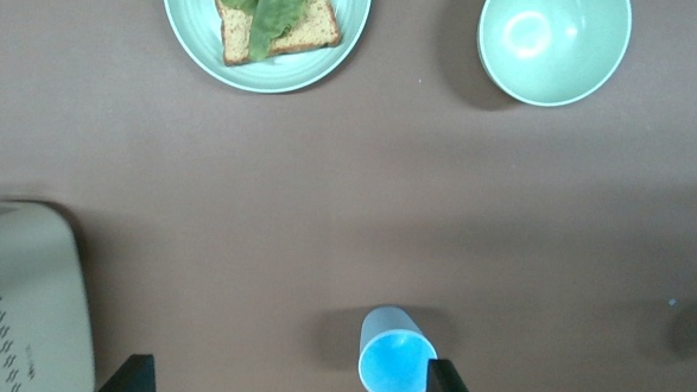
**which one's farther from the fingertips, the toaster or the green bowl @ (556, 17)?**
The green bowl.

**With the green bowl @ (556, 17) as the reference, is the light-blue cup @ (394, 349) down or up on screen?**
Down.

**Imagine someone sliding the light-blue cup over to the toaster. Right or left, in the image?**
Left.

